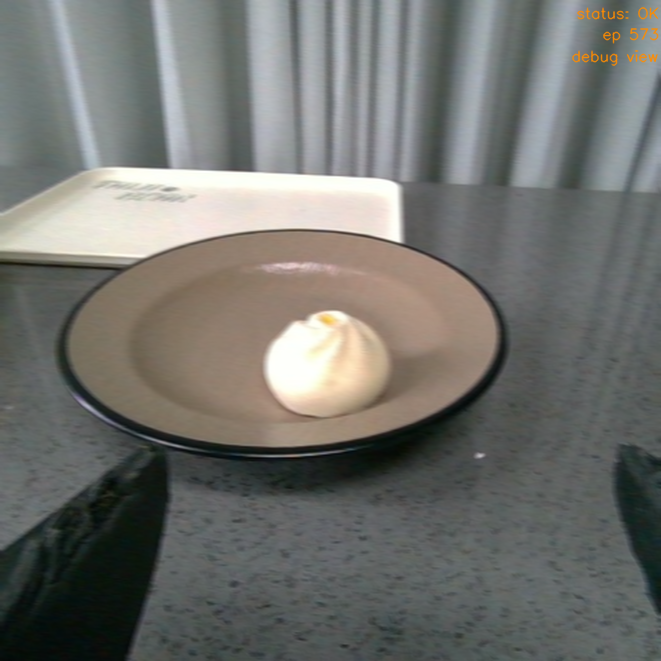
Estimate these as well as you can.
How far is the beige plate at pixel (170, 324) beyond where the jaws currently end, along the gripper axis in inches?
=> 8.0 inches
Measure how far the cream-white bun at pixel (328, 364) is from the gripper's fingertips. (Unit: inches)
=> 5.4 inches
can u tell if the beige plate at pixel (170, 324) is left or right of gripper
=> Left
